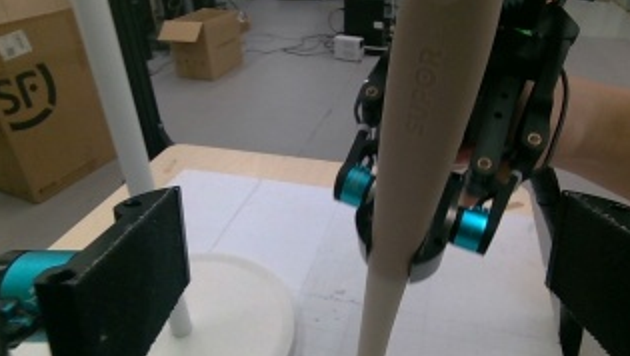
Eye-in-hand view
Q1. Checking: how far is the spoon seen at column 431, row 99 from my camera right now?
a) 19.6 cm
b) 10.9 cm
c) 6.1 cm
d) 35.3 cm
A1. b)

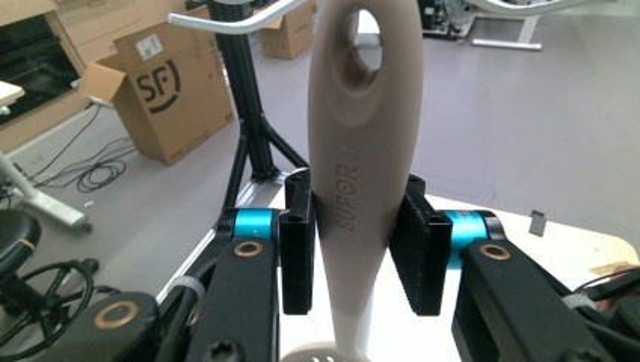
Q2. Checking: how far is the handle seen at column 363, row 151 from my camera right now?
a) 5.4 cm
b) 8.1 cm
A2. b)

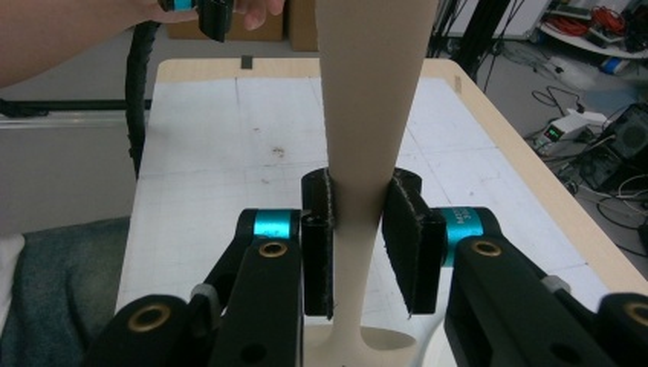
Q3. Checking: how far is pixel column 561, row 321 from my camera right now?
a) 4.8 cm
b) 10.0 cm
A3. a)

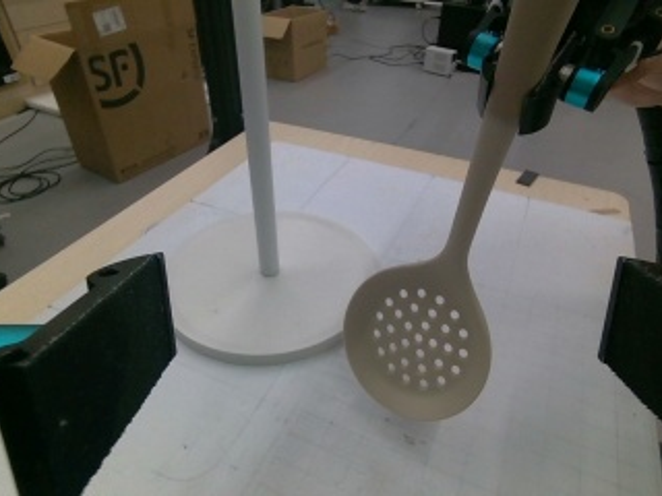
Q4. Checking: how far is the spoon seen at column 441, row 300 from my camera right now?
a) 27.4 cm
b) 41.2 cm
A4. a)

